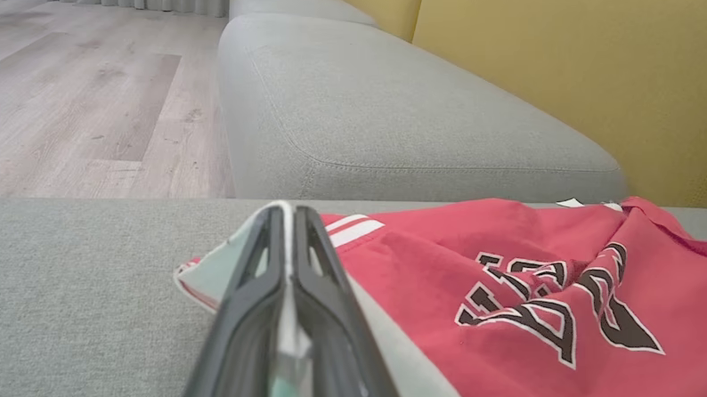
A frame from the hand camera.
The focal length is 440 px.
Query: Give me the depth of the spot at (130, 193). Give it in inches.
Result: About 37.7 in.
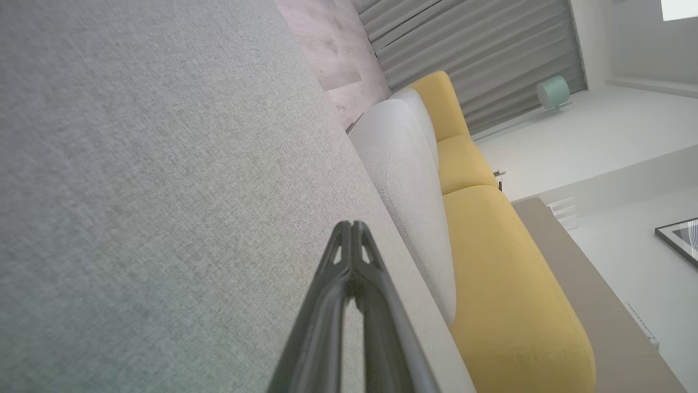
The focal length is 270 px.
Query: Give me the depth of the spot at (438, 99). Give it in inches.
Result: About 103.1 in.
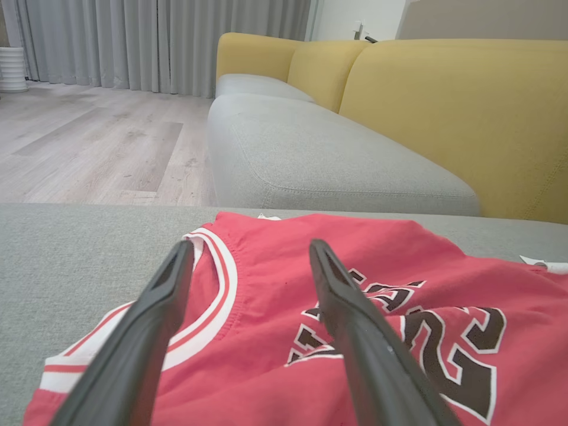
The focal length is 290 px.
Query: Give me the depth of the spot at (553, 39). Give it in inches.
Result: About 36.5 in.
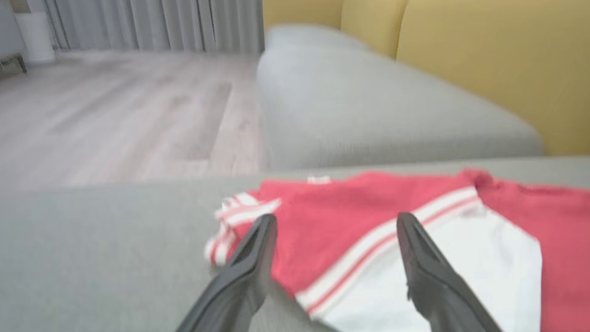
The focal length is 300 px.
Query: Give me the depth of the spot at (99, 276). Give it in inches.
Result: About 8.3 in.
